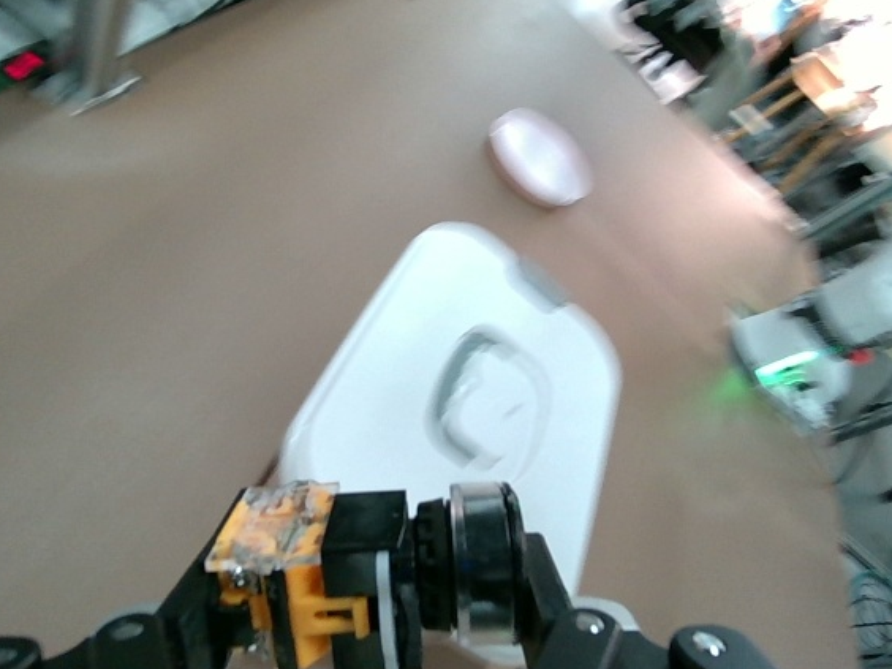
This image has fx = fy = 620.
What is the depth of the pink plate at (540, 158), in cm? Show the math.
True size ≈ 19.1 cm
Edge pixels: (505, 112), (571, 205)
Apparent size = sqrt((571 - 505)^2 + (205 - 112)^2) = 114 px
Distance = focal length * true size / apparent size = 620 * 19.1 / 114 = 103.9 cm
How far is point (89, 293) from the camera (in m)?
0.518
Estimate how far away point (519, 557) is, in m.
0.127
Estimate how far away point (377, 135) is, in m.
0.836
